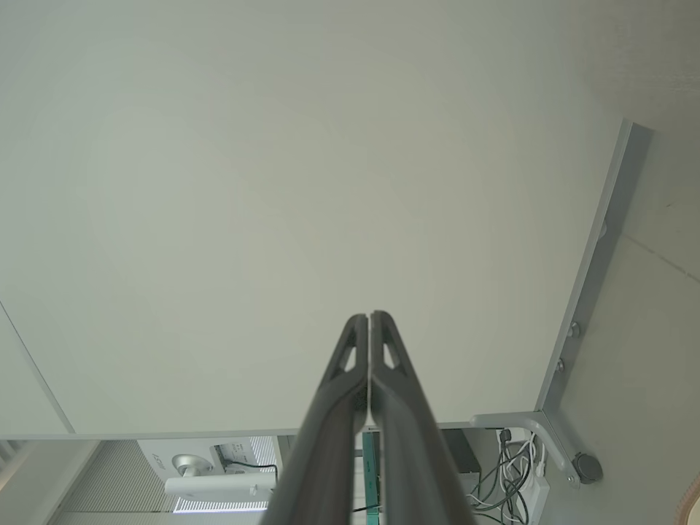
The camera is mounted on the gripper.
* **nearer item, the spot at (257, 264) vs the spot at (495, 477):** The spot at (257, 264).
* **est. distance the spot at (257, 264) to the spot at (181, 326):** 218mm.
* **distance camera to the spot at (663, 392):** 567mm.
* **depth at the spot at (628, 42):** 234mm.
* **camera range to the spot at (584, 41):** 285mm.
